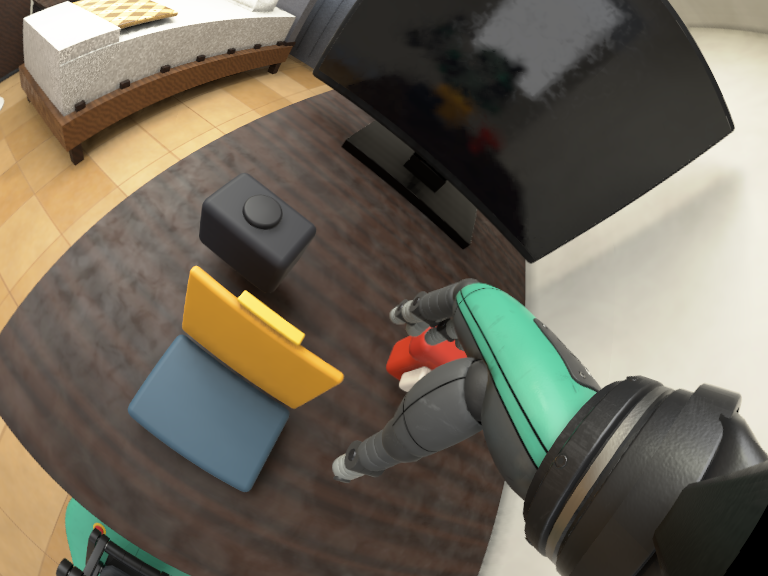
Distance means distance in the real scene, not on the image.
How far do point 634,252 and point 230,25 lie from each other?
249.8cm

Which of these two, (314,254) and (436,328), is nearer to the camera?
(436,328)

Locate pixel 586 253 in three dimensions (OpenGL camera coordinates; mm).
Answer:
(662, 113, -799)

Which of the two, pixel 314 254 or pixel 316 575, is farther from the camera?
pixel 314 254

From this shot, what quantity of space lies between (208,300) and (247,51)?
2447mm

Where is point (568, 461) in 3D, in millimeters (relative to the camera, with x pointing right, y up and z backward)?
(41, -38, -48)

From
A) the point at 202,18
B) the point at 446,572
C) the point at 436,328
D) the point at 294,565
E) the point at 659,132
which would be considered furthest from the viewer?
the point at 202,18

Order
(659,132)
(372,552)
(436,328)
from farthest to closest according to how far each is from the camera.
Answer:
(659,132) > (372,552) > (436,328)

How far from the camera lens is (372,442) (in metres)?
0.12

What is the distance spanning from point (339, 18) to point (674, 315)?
3263 millimetres

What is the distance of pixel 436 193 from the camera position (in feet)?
2.64

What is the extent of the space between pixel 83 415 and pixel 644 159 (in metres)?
1.15

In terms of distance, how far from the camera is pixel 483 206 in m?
0.78

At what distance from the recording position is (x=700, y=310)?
36.0cm

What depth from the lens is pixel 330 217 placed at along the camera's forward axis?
1.904 feet

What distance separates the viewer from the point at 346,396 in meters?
0.44

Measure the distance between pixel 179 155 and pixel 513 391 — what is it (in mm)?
1932

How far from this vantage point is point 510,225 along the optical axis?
0.76 m

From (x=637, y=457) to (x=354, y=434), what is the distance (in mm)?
440

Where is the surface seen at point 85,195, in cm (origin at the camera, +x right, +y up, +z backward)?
(-153.6, 47.6, -89.5)

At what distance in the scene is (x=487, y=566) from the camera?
1.324ft

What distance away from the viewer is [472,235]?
88.0 centimetres

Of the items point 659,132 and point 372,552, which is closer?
point 372,552
